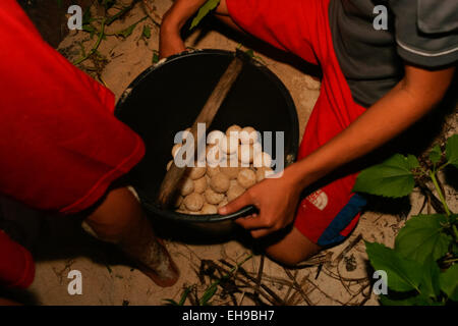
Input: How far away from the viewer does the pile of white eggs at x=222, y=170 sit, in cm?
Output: 97.8 cm.
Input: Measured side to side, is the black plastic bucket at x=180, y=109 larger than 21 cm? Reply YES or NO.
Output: YES.
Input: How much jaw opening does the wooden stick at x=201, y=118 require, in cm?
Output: 3.5 cm.
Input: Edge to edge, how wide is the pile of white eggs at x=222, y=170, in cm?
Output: 22.4 cm.
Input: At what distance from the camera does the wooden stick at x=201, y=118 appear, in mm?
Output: 867 mm.
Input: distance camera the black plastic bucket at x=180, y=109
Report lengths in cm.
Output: 98.1 cm.
